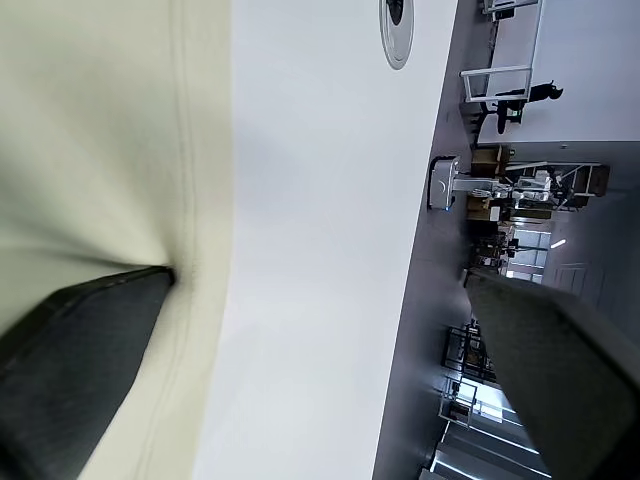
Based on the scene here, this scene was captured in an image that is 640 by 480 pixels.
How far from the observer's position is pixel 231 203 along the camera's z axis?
0.11 meters

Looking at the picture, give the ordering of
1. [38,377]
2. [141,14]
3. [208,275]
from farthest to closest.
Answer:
[208,275] > [141,14] > [38,377]

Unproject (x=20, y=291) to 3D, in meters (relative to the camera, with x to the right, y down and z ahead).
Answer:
(-0.063, 0.007, 0.064)

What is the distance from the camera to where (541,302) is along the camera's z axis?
0.206 feet

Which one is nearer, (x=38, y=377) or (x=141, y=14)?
(x=38, y=377)

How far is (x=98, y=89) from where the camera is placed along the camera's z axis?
2.75 inches

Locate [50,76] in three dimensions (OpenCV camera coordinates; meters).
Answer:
(-0.055, -0.037, 0.062)

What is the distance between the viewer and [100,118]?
0.07 m

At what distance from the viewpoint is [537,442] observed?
2.54 inches

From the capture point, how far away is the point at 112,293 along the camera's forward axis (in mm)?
69

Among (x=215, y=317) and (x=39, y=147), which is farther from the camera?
(x=215, y=317)

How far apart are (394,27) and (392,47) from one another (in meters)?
0.01

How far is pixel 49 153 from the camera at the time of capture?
6.4cm

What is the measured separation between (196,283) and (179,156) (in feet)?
0.13

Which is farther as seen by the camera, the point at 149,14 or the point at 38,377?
the point at 149,14

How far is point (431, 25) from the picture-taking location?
267 mm

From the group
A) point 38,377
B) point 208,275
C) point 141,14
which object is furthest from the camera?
point 208,275

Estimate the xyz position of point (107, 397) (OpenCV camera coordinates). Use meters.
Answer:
(-0.048, 0.032, 0.069)

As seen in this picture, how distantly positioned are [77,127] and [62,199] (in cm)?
1.6

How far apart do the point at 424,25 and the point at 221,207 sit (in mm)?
260

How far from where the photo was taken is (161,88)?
0.08 metres

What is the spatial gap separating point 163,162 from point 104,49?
2.7 centimetres

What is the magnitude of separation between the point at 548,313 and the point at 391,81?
0.689 ft
